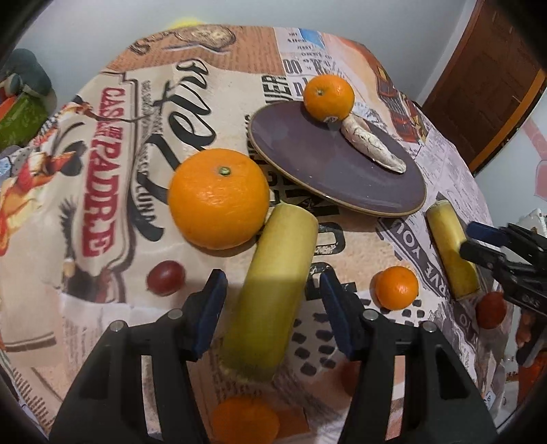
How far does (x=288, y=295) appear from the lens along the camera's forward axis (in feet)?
0.355

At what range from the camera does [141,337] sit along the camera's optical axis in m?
0.058

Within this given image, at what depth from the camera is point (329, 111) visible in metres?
0.209

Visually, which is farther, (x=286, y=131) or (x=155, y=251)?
(x=286, y=131)

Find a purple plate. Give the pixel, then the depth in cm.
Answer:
(308,154), 18.9 cm

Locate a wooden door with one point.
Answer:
(485, 85)

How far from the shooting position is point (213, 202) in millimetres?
107

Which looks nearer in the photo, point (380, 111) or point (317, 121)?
point (317, 121)

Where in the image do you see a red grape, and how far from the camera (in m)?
(166,282), 0.116 m

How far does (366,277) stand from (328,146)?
13.6cm

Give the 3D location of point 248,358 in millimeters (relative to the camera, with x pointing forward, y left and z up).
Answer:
(89, 13, -70)

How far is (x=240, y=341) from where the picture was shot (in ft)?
0.311

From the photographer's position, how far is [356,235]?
16.2 centimetres

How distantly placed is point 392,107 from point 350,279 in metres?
0.326

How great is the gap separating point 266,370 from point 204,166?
117 mm

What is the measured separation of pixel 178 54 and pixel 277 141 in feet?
0.849

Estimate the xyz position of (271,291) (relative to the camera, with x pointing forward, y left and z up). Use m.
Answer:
(0.107, 0.002, -0.038)

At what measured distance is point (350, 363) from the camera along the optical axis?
109mm

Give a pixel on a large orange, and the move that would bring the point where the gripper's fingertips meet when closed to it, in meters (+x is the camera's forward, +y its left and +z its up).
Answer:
(219,202), offset (-0.023, 0.029, 0.044)

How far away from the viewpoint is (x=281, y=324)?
0.101 metres

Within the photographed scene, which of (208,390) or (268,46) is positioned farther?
(268,46)

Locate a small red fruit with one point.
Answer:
(491, 309)
